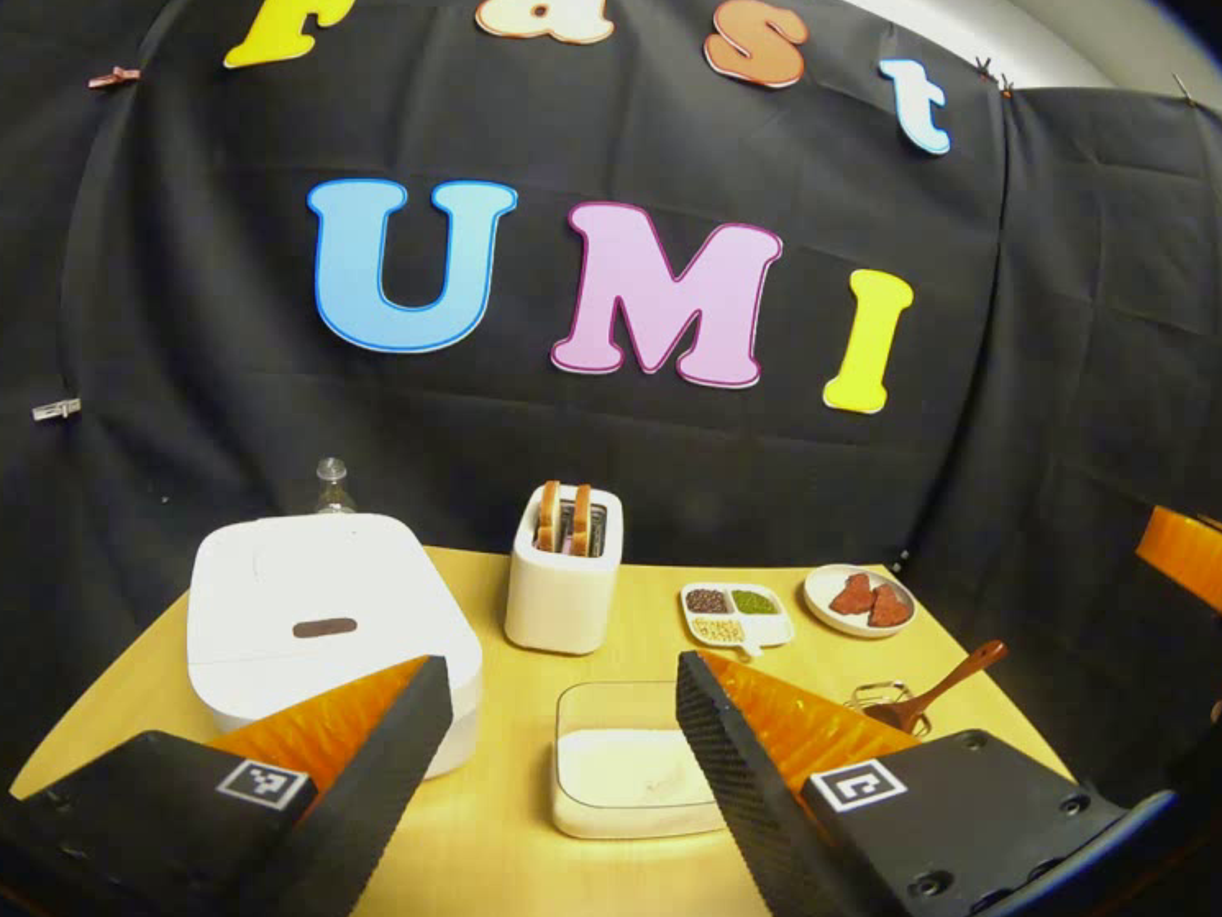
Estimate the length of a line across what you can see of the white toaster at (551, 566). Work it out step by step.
Real size ≈ 11.7 cm
Edge pixels: (512, 562), (615, 574)
Apparent size = √((615 - 512)² + (574 - 562)²) = 104 px
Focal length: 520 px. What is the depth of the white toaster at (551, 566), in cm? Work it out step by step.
Depth = focal length · real size / apparent size = 520 · 11.7 / 104 = 58.5 cm
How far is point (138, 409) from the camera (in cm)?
74.5
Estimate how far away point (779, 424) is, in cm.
87.1
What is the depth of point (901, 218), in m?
0.73
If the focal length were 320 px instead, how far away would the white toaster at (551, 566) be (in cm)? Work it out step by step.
Depth = focal length · real size / apparent size = 320 · 11.7 / 104 = 36.0 cm
